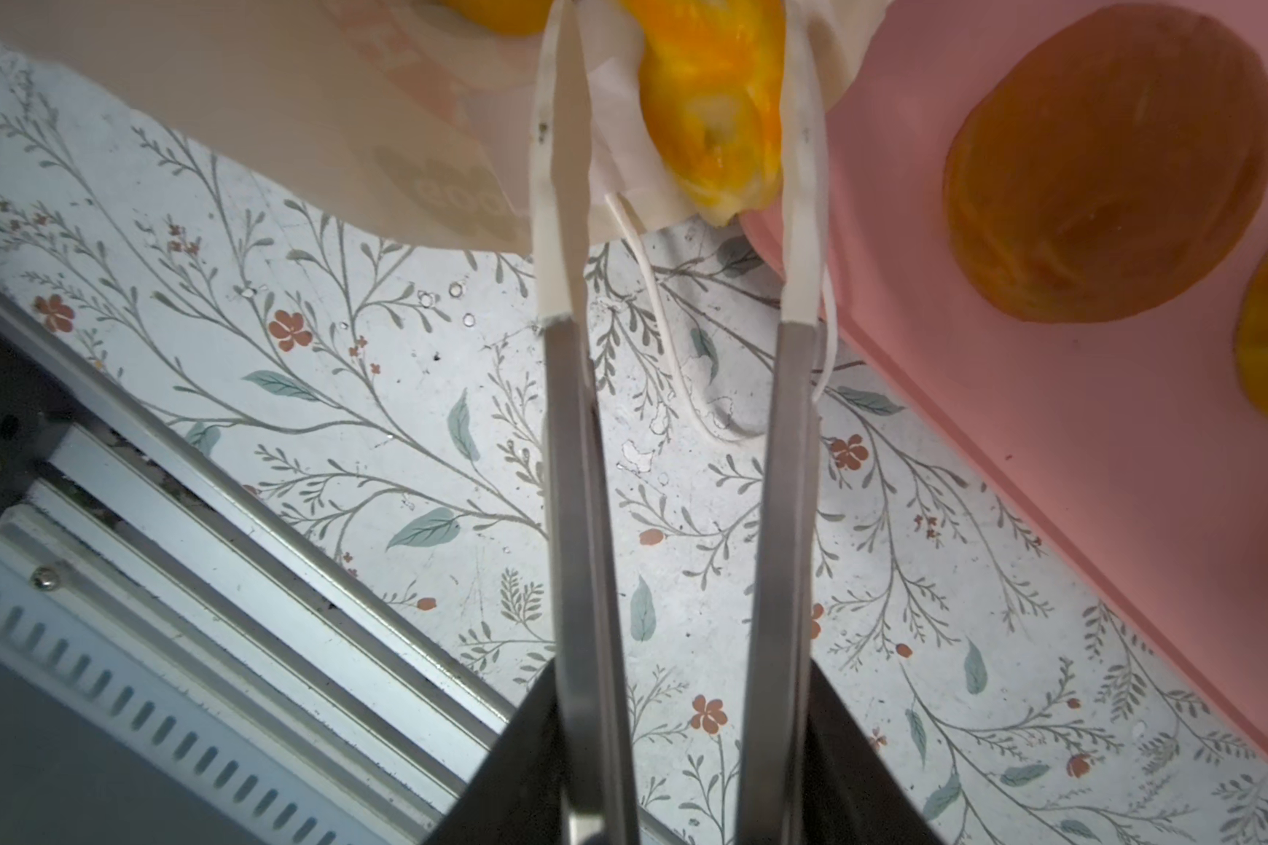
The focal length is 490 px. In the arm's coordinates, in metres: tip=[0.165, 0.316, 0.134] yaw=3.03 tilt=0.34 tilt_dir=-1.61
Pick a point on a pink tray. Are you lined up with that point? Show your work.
Pink tray: at (1051, 435)
Spot straight below the gripper: (686, 493)
Gap right in the picture ≈ 0.152 m
Gap up in the picture ≈ 0.024 m
Picture right, in the arm's axes = (cos(yaw), sin(yaw)) = (cos(3.03), sin(3.03)) = (-0.994, 0.111)
Picture up, in the arm's axes = (-sin(yaw), cos(yaw)) = (-0.111, -0.994)
Move = gap right × picture right + gap up × picture up = 0.152 × (-0.994, 0.111) + 0.024 × (-0.111, -0.994) = (-0.154, -0.007) m
Target = tip + move = (0.165, 0.316) + (-0.154, -0.007) = (0.011, 0.309) m
Length of the move = √((-0.154)² + (-0.007)²) = 0.154 m
Lined up (within 0.02 m)? 0.154 ≥ 0.02, so no
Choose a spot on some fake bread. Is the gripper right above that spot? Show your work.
Fake bread: at (710, 109)
Spot straight below the gripper: (686, 493)
Gap right in the picture ≈ 0.007 m
Gap up in the picture ≈ 0.121 m
Picture right, in the arm's axes = (cos(yaw), sin(yaw)) = (cos(3.03), sin(3.03)) = (-0.994, 0.111)
Picture up, in the arm's axes = (-sin(yaw), cos(yaw)) = (-0.111, -0.994)
Move = gap right × picture right + gap up × picture up = 0.007 × (-0.994, 0.111) + 0.121 × (-0.111, -0.994) = (-0.020, -0.119) m
Target = tip + move = (0.165, 0.316) + (-0.020, -0.119) = (0.145, 0.197) m
Length of the move = √((-0.020)² + (-0.119)²) = 0.121 m
Lined up (within 0.02 m)? 0.121 ≥ 0.02, so no
